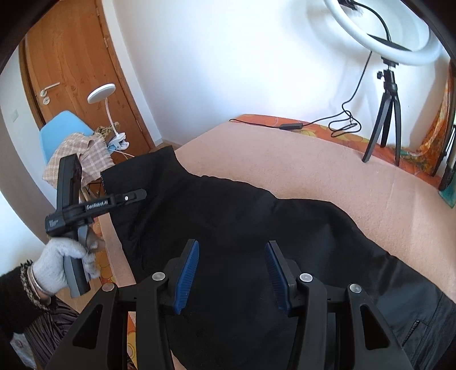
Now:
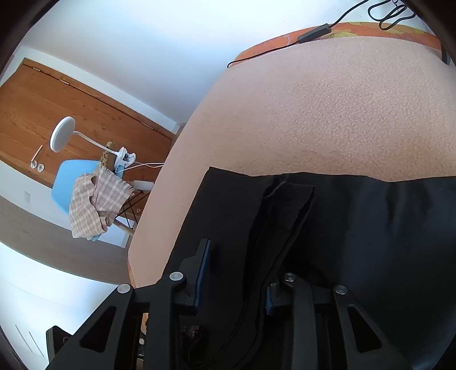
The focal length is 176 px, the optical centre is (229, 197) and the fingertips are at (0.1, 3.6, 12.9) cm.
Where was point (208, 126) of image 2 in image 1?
[201, 152]
